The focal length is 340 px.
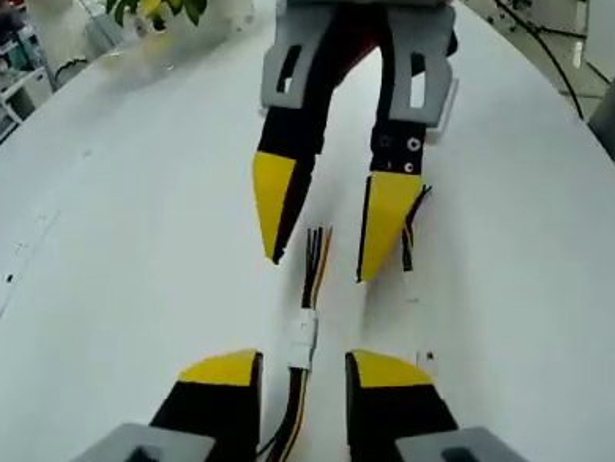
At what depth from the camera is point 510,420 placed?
0.121m

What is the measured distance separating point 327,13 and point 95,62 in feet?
3.769

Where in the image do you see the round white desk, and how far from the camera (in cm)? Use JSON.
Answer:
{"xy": [92, 264], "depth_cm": 24.1}

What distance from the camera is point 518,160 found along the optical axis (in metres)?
0.226

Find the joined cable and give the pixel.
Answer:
(303, 335)

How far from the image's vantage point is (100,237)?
0.262 metres

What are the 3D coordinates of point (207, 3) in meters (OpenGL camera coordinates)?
(-0.188, 0.412, -0.487)

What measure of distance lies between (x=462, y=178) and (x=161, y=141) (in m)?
0.317

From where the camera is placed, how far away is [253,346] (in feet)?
0.583

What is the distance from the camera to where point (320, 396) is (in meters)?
0.153

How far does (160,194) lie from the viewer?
28.3cm

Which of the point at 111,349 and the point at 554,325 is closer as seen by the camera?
the point at 554,325

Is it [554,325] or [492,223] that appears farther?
[492,223]

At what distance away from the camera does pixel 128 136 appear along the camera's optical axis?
0.381 metres

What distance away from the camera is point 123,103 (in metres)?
0.477

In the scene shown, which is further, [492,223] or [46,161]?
[46,161]

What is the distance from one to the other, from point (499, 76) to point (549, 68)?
7.787 ft

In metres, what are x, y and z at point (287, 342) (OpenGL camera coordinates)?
(-0.011, -0.061, -0.175)

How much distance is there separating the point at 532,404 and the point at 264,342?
0.149 m
